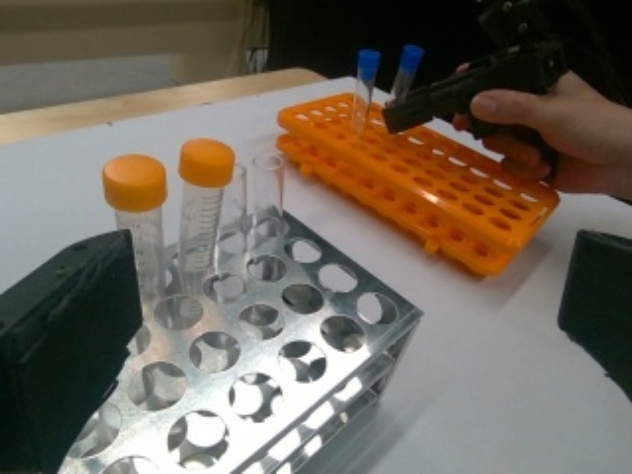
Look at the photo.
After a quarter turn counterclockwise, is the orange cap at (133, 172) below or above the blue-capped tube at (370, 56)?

below

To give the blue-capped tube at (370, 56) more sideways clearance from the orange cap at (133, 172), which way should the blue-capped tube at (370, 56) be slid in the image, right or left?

right

